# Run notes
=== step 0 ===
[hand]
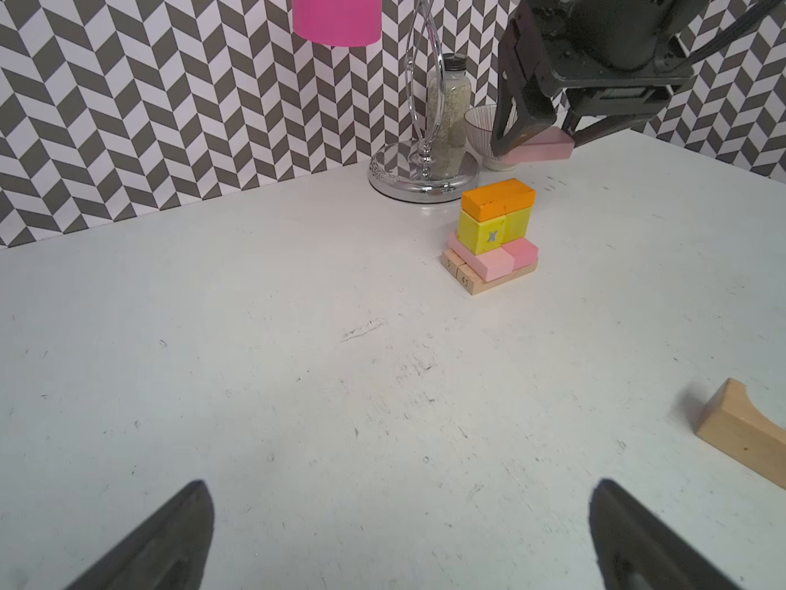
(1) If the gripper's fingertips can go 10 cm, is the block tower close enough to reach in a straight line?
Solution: no
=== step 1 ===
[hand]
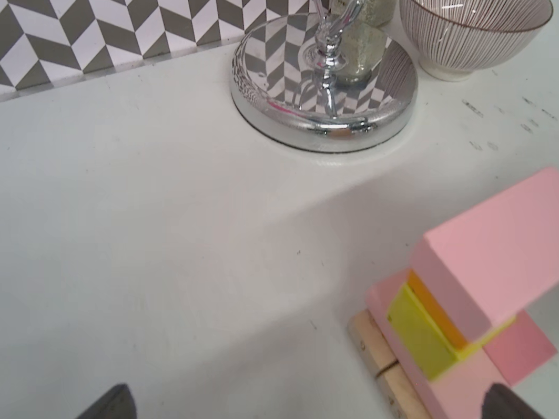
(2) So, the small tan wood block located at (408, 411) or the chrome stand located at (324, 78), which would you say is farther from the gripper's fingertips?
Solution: the chrome stand
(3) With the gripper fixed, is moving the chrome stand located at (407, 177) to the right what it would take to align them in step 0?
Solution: no
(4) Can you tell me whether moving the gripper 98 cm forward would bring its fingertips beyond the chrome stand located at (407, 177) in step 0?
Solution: yes
